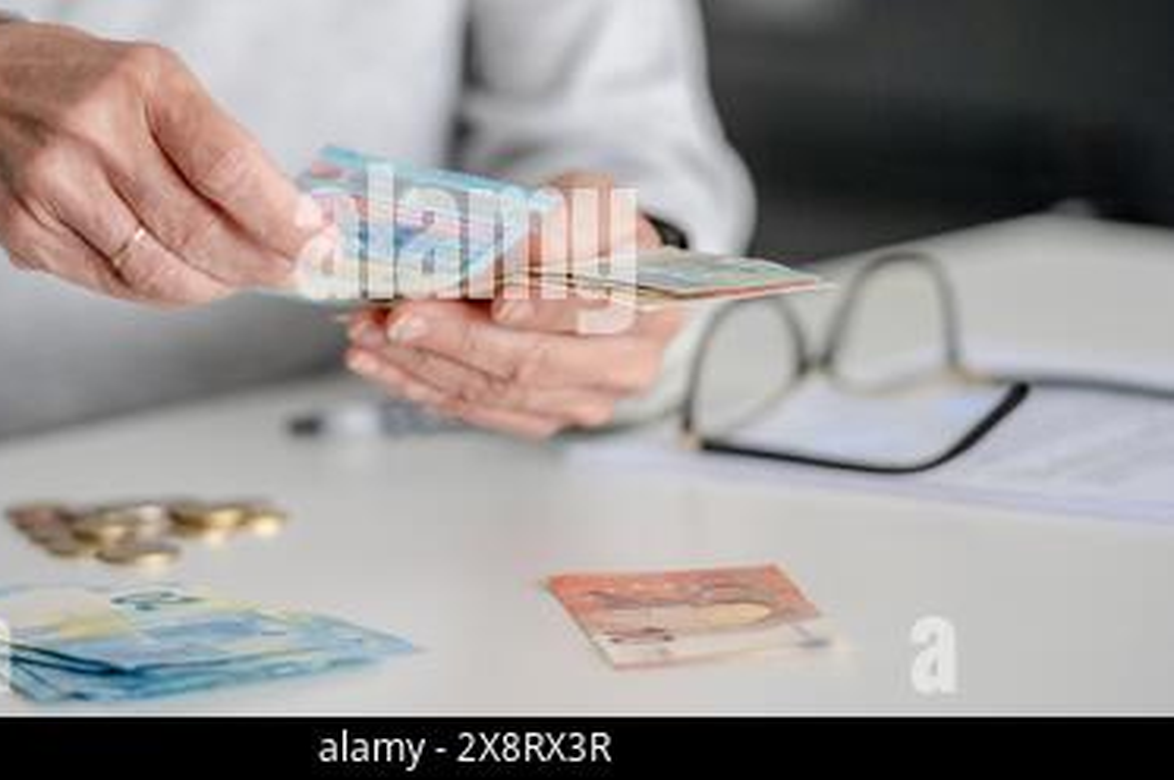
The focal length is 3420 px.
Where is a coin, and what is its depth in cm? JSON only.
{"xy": [118, 526], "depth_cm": 99.8}
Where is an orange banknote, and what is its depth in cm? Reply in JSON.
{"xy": [690, 614], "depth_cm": 92.7}
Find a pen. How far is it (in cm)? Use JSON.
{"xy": [369, 419], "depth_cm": 112.4}
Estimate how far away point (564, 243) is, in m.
1.00
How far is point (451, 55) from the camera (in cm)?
130.5
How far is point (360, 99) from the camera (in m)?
1.28
